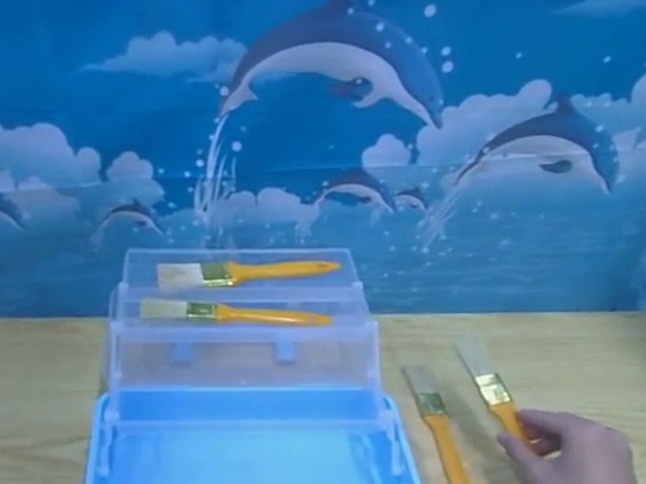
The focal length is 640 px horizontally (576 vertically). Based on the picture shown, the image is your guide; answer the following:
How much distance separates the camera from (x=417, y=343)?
0.77m

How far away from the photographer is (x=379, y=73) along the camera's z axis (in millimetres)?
583

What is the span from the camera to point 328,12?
538mm

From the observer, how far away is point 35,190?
1.942 feet

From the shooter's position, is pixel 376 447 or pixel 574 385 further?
pixel 574 385

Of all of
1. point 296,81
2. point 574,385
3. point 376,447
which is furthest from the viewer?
point 574,385

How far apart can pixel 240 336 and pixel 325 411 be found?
0.409 ft

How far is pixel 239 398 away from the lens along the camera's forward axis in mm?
652

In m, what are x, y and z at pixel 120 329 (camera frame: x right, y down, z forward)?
(-0.182, 0.089, 0.560)

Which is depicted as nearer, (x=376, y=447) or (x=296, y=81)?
(x=296, y=81)

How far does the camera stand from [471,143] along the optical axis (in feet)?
2.12

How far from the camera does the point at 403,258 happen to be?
0.74 metres

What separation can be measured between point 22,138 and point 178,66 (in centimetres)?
16.4

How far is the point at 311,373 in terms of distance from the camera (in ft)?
2.25

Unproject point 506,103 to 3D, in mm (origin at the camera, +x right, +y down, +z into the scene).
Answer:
(158, -136, 624)

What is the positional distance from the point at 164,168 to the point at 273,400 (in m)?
0.28

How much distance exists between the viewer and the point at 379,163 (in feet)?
2.11

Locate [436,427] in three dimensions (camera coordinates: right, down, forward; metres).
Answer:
(0.108, 0.202, 0.666)

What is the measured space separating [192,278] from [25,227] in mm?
182

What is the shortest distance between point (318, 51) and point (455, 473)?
43.8 cm

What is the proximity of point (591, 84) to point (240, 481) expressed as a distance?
50.3cm

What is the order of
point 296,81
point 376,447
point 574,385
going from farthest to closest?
point 574,385 > point 376,447 > point 296,81
